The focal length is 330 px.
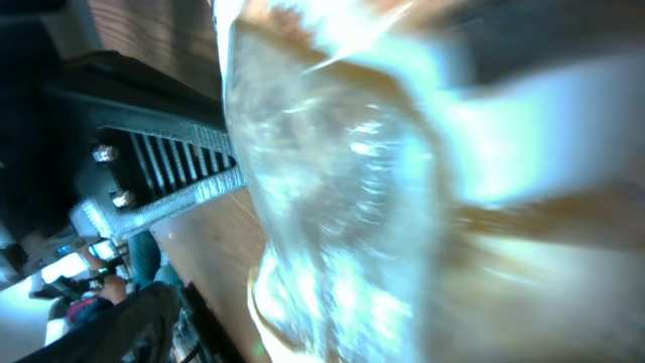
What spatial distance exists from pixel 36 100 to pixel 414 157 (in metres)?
0.122

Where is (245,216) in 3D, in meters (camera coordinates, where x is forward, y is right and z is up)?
(0.200, -0.045, -0.022)

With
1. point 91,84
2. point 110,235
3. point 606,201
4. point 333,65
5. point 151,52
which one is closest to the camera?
point 606,201

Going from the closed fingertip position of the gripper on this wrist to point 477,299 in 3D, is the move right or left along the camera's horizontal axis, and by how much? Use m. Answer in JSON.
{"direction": "right", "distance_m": 0.039}

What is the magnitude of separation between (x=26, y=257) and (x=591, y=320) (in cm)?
17.0

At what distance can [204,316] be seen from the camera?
0.431 metres

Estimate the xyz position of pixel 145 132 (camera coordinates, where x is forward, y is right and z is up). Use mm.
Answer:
(119, -64, 17)

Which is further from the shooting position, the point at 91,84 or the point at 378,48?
the point at 91,84

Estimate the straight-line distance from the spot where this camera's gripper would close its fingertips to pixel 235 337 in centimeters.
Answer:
28.9

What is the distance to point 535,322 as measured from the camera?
0.246ft

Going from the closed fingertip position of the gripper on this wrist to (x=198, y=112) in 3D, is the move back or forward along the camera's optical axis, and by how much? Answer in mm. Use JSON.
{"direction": "forward", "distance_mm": 26}

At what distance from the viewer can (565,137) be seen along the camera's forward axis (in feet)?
0.205

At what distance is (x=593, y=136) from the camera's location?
0.195 feet

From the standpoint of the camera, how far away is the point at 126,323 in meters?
0.066

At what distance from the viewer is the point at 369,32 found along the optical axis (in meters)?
0.079

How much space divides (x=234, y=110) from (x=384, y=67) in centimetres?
5.1

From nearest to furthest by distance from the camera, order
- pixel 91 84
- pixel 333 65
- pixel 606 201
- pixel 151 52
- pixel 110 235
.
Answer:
pixel 606 201 < pixel 333 65 < pixel 91 84 < pixel 110 235 < pixel 151 52

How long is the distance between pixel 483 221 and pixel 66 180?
0.144m

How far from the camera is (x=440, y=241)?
0.270 feet

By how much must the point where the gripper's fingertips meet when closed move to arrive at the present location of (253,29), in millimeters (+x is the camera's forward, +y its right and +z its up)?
(1, -19, 79)

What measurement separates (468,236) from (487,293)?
0.58 inches

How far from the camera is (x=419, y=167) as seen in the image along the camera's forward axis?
0.079m

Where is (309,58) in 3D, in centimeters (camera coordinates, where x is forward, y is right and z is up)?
(8.7, -0.3, 3.2)

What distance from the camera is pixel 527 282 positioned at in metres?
0.074

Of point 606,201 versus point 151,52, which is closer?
point 606,201

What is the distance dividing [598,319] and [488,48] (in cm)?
6.1

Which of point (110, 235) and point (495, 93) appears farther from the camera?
point (110, 235)
